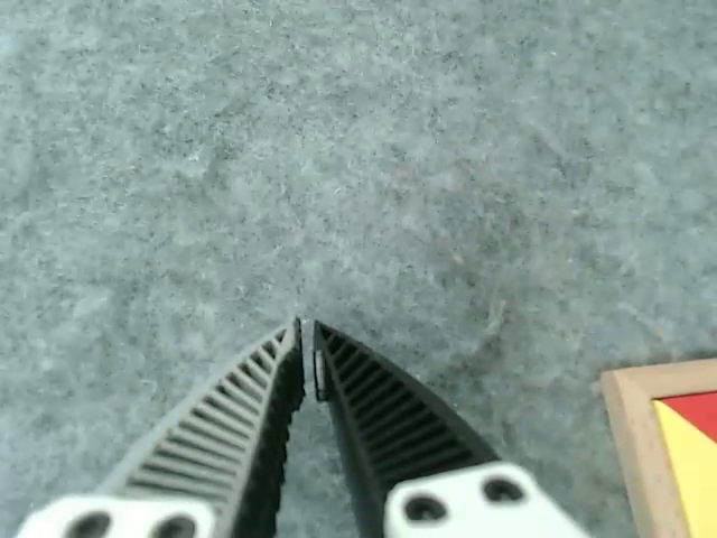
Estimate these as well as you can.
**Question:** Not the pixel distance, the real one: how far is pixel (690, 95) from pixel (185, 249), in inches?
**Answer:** approx. 7.8 inches

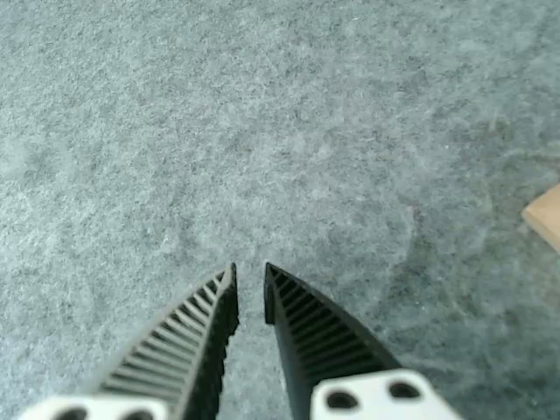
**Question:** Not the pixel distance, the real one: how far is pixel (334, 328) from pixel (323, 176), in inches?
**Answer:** approx. 3.1 inches

